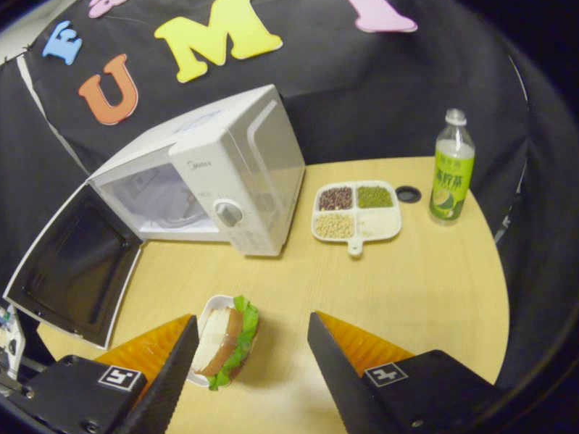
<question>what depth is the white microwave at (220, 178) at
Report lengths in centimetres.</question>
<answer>Roughly 27 centimetres.</answer>
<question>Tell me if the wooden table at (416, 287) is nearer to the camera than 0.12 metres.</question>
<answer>No.</answer>
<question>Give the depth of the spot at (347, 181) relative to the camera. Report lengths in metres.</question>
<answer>Roughly 0.51 metres.</answer>
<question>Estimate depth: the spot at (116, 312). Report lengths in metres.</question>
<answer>Roughly 0.36 metres.</answer>
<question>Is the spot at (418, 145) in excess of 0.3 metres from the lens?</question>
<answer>Yes.</answer>
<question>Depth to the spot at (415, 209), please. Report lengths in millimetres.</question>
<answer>Roughly 393 millimetres.</answer>
